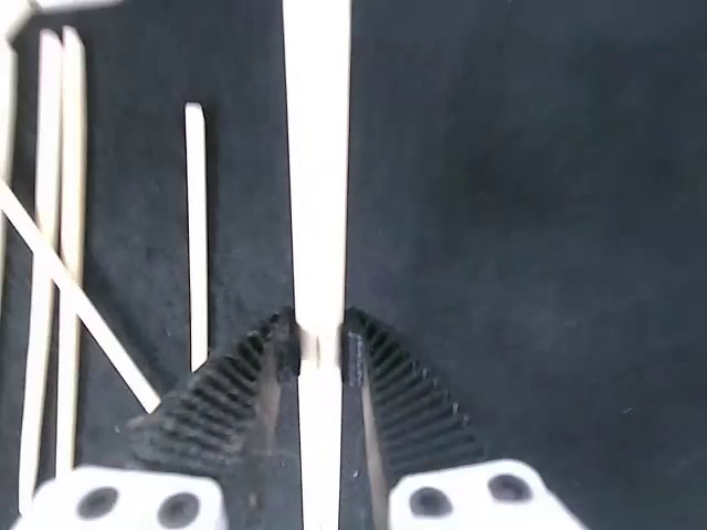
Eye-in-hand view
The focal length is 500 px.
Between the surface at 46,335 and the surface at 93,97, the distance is 9.5 cm.
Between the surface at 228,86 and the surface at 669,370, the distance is 21.2 cm.
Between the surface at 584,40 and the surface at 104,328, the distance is 21.5 cm.
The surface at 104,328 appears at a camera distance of 20.3 cm.
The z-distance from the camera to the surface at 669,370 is 21.1 cm.
